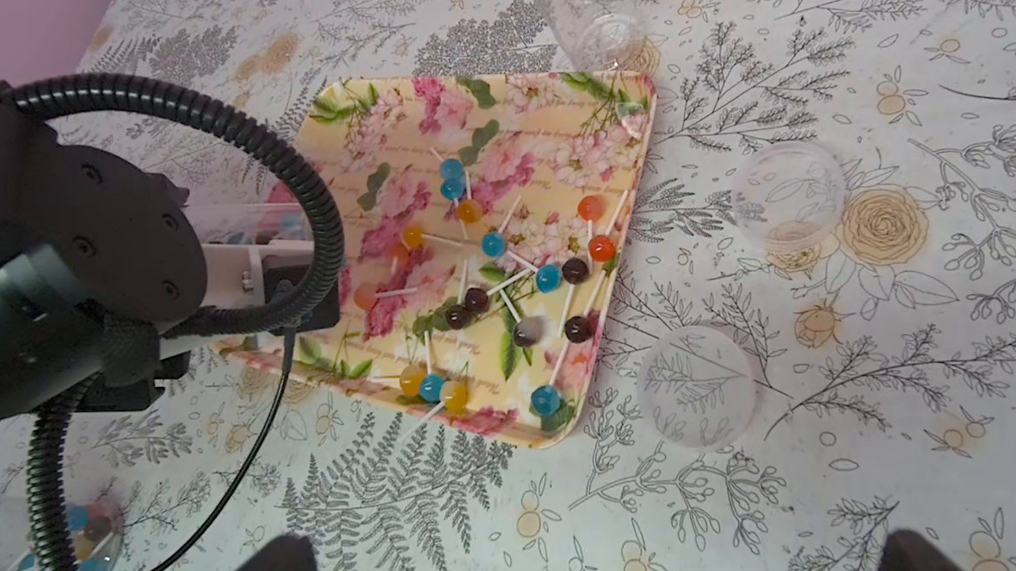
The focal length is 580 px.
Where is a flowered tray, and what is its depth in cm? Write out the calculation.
Location: (546, 136)
Edges: (407, 412), (487, 76)
Size in pixels = √((487 - 407)² + (412 - 76)²) = 345 px
True size ≈ 21.8 cm
Depth = focal length · true size / size in pixels = 580 · 21.8 / 345 = 36.6 cm
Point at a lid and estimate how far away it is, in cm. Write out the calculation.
Location: (696, 383)
Edges: (640, 397), (753, 378)
Size in pixels = √((753 - 640)² + (397 - 378)²) = 115 px
True size ≈ 5.6 cm
Depth = focal length · true size / size in pixels = 580 · 5.6 / 115 = 28.2 cm
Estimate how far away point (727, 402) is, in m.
0.28
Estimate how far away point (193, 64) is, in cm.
61.0
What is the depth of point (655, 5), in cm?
39.6
